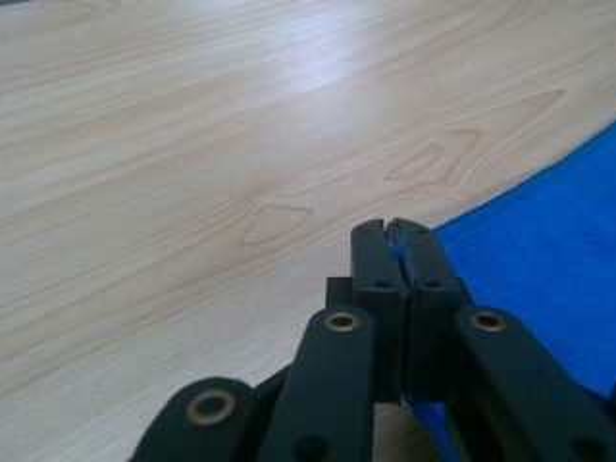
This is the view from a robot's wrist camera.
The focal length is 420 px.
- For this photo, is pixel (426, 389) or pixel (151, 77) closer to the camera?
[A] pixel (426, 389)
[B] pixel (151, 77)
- A
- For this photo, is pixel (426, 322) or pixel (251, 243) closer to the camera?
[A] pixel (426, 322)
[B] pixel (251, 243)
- A
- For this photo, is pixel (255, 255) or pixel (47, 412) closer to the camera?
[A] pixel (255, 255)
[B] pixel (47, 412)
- B
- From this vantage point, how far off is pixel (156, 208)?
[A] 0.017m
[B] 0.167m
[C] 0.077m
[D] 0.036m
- B
